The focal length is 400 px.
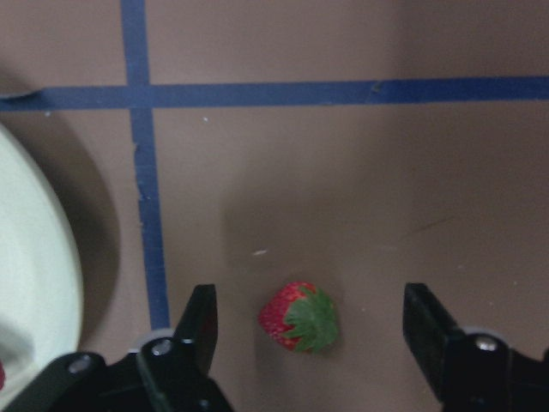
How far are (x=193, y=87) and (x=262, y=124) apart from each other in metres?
0.033

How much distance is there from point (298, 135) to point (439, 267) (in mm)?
93

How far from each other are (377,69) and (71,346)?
0.576ft

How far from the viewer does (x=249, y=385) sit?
21.2 cm

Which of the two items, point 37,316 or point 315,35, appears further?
point 37,316

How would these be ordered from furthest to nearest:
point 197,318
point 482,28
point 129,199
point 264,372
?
point 264,372, point 129,199, point 482,28, point 197,318

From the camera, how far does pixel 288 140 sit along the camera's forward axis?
6.88 inches

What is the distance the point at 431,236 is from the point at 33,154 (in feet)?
0.600

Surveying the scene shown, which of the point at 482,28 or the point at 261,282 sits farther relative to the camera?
the point at 261,282

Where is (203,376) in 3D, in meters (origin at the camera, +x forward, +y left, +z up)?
(0.089, 0.017, -0.038)

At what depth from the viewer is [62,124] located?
17.2cm

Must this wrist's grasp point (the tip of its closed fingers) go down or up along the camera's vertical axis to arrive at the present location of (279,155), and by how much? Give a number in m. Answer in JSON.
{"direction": "up", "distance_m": 0.060}

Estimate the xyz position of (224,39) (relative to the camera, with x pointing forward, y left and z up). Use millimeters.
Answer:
(163, 23, 67)

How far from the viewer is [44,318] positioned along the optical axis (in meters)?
0.185

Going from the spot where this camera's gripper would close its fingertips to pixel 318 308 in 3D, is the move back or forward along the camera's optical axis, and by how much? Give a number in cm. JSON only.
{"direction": "forward", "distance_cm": 3.1}

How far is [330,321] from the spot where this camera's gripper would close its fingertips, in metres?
0.041

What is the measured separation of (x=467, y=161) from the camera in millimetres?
177

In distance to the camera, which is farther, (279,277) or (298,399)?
(298,399)

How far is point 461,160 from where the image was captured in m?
0.177

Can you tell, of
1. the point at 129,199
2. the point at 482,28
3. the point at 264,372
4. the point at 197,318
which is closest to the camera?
the point at 197,318

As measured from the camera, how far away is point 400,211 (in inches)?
7.24

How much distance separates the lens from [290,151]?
0.578 ft

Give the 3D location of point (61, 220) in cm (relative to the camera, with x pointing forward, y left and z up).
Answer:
(15.8, 8.7, -0.6)

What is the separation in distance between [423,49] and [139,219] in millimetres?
143

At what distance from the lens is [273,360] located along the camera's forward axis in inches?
8.17

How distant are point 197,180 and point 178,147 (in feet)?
0.055

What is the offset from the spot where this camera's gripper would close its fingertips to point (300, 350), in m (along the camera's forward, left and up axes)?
(0.036, 0.002, -0.032)
